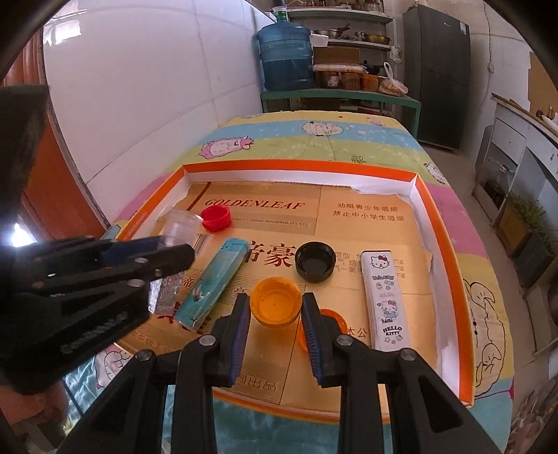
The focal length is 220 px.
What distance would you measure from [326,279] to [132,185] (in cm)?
34.4

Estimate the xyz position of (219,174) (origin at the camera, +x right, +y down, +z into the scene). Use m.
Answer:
(-0.076, -0.091, 0.262)

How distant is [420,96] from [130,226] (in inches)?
86.58

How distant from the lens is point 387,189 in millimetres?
216

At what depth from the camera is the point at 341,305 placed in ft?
0.463

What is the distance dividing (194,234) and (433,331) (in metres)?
0.194

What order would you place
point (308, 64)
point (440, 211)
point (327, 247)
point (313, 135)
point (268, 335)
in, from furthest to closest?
point (308, 64) → point (313, 135) → point (440, 211) → point (327, 247) → point (268, 335)

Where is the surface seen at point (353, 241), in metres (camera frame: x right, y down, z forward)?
(0.066, -0.002, 0.177)

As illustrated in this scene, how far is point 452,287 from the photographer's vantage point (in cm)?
11.4

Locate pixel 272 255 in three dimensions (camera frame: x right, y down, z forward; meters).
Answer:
(-0.004, 0.010, 0.177)

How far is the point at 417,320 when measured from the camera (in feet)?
0.404

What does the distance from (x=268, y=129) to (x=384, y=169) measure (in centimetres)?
31.2

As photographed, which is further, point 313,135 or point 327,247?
point 313,135

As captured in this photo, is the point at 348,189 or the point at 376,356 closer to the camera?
the point at 376,356

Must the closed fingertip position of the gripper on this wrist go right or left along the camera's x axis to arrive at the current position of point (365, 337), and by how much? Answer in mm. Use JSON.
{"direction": "right", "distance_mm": 57}

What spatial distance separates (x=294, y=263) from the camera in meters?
0.169

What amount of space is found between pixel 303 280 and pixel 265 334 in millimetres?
49

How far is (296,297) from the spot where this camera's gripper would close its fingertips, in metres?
0.014

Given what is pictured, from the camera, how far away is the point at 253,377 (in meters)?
0.116

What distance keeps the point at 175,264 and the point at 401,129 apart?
54.7cm

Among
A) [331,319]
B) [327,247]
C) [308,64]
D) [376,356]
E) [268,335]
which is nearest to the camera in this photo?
[376,356]

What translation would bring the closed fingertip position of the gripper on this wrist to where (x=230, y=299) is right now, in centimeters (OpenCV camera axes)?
(-3.6, 0.5, 2.5)

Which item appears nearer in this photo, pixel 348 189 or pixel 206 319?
pixel 206 319

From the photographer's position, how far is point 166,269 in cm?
12.0

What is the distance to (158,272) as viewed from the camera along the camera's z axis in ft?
0.370

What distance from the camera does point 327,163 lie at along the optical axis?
8.68 inches

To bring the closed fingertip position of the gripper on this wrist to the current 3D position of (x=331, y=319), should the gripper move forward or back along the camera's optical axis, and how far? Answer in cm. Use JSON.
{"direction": "back", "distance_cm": 3.2}
